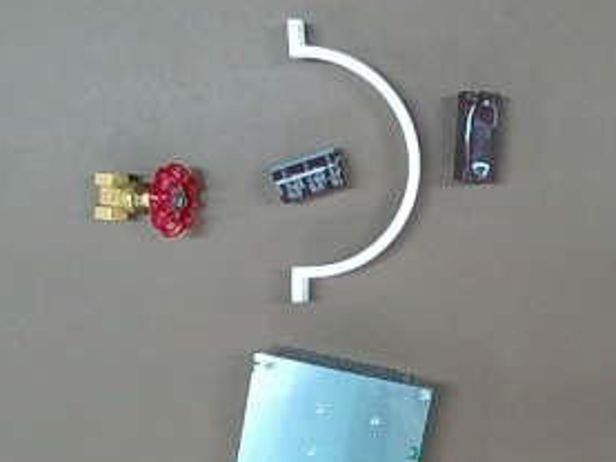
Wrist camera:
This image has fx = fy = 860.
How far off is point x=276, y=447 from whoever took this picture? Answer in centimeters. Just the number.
62.6
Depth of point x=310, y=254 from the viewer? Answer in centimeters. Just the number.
64.5
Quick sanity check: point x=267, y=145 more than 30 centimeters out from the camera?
Yes
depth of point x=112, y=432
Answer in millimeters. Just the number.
680
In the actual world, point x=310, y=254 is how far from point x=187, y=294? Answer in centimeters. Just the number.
9.8
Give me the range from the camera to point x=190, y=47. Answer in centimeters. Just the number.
64.6
